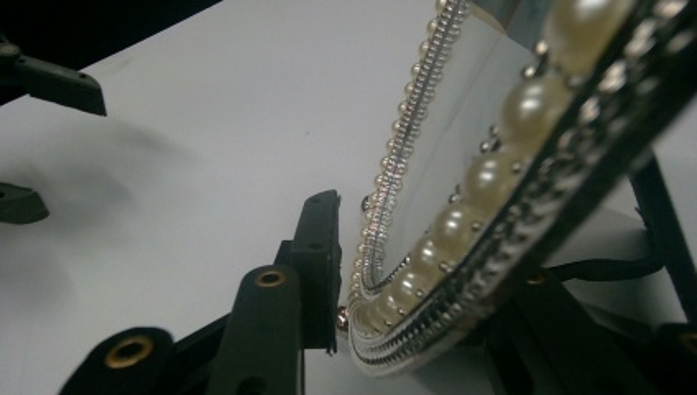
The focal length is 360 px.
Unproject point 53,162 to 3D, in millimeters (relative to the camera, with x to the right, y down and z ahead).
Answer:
(-214, -25, 258)

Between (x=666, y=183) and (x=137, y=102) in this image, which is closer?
(x=666, y=183)

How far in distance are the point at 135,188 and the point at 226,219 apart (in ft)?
0.25

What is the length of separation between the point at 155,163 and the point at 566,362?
249mm

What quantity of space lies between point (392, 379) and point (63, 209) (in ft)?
0.72

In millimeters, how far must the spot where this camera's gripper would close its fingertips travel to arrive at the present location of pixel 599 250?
100

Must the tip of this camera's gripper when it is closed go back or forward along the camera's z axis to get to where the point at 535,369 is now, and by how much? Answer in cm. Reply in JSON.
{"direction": "back", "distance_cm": 5.9}

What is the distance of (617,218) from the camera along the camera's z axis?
0.15 metres

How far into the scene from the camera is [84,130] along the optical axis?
11.06 inches

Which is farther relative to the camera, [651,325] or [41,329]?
[41,329]

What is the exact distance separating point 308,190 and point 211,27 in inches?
11.82

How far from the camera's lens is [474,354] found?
123 millimetres

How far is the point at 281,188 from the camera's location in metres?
0.20

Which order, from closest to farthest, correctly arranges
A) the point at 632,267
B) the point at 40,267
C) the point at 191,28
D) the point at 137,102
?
1. the point at 632,267
2. the point at 40,267
3. the point at 137,102
4. the point at 191,28

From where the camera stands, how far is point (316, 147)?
0.22 metres

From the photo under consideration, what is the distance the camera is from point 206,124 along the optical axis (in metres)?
0.26

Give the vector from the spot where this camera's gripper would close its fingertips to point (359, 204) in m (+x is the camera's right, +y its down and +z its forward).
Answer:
(-0.003, -0.003, 0.070)

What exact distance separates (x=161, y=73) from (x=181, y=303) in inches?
10.11

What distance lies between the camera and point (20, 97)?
1.110 ft

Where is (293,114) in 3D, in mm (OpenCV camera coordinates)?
(-38, -58, 250)

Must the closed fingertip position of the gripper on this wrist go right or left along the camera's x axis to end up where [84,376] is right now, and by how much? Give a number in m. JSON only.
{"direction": "left", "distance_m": 0.047}

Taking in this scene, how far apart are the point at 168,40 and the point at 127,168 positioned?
8.65 inches

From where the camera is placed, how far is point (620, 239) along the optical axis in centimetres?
14.6

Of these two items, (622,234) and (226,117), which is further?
(226,117)

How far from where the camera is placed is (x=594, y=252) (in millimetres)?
144

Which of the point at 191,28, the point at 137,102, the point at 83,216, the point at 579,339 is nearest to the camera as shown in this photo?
the point at 579,339

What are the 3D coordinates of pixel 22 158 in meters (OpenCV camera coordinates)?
(-0.244, -0.029, 0.266)
